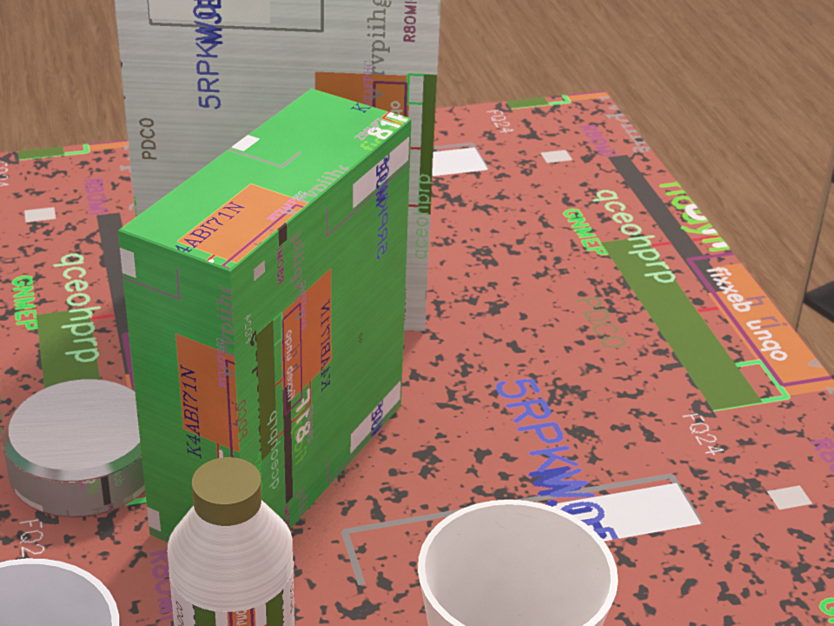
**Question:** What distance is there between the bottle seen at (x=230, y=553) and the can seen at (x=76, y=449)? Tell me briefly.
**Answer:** roughly 190 millimetres

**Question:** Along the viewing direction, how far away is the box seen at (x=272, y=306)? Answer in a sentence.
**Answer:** The camera is 698 millimetres from the box seen at (x=272, y=306).

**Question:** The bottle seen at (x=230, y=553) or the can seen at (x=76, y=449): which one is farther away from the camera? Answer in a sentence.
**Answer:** The can lies farther out.

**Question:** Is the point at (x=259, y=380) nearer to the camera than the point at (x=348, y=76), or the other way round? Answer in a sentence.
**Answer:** The point at (x=259, y=380) is closer to the camera.

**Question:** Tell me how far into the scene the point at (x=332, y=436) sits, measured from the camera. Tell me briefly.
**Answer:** Around 809 millimetres.

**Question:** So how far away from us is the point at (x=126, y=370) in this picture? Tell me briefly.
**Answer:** Maybe 905 millimetres.

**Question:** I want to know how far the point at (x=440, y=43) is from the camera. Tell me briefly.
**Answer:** About 3262 millimetres from the camera.

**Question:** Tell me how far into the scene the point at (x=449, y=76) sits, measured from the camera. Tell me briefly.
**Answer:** About 3135 millimetres.

